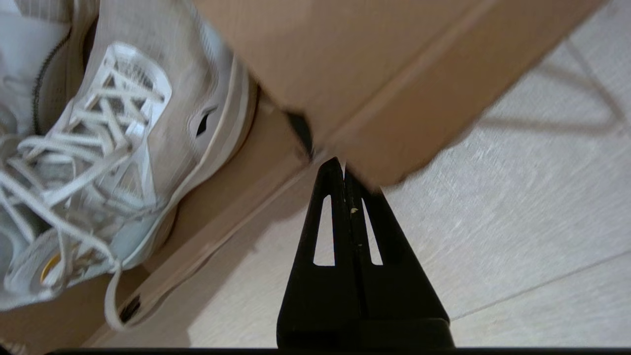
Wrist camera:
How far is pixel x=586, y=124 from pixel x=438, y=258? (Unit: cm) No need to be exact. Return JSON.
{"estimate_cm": 13}
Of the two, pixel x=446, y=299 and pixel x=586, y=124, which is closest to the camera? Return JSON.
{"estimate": "pixel x=586, y=124"}
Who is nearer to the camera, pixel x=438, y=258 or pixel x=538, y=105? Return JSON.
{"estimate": "pixel x=538, y=105"}
